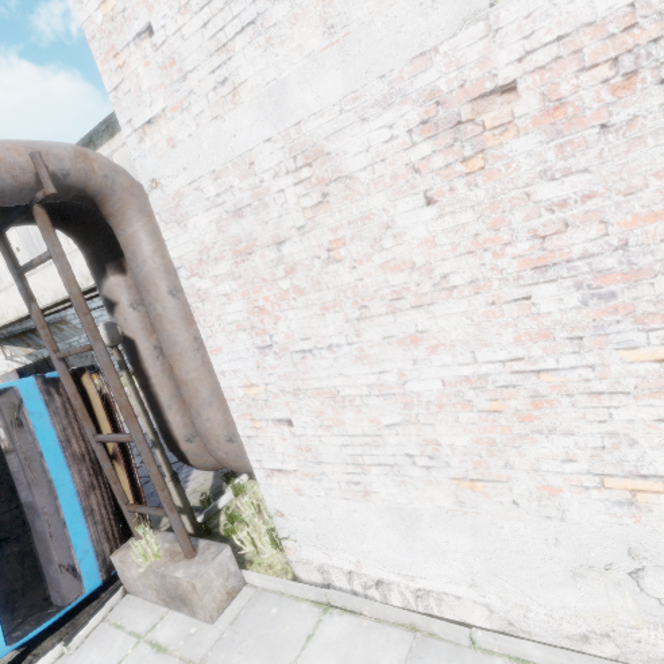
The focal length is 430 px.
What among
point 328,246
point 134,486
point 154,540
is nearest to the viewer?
point 328,246

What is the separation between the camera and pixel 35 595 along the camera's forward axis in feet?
18.7

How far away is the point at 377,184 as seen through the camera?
296cm

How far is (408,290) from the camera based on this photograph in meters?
3.10

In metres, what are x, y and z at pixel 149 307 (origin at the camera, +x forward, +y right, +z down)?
(5.11, -2.21, -0.29)

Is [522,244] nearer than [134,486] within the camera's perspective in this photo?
Yes

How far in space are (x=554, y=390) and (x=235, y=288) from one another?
8.73 feet

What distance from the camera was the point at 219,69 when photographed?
3265mm

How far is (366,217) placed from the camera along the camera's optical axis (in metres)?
3.08

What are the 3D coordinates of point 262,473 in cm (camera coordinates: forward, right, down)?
(458, -76, 153)

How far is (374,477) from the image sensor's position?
12.5 feet

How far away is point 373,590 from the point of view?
4.32 meters

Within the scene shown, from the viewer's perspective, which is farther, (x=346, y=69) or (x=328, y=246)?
(x=328, y=246)

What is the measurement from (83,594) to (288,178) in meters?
5.62

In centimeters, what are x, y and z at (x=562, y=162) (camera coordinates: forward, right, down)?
(243, 124, -91)

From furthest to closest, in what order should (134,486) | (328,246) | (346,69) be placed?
(134,486), (328,246), (346,69)

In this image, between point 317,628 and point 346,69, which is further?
point 317,628

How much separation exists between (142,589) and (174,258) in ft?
13.9

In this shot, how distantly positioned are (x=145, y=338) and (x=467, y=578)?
4589 mm

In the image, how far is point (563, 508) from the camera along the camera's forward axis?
3.05 metres

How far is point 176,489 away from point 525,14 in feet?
18.9

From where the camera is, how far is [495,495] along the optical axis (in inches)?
129

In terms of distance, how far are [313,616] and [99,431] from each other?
4.15 metres
